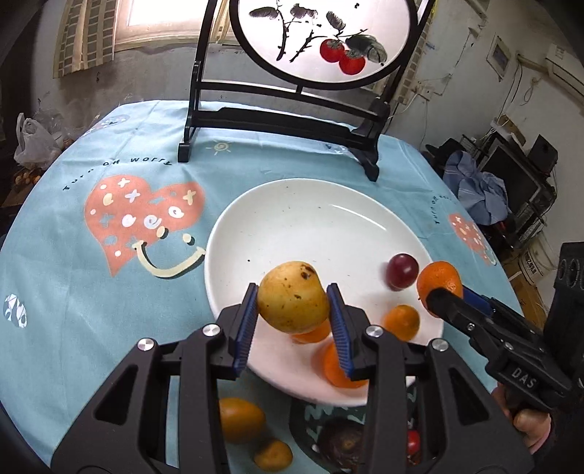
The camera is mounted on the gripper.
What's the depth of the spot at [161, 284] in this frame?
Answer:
I'd estimate 17.1 centimetres.
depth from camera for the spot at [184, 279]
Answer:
The spot at [184, 279] sits about 18.1 centimetres away.
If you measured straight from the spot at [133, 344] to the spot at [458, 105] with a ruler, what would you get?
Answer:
Around 163.8 centimetres.
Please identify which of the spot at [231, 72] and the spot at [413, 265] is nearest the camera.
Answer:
The spot at [413, 265].
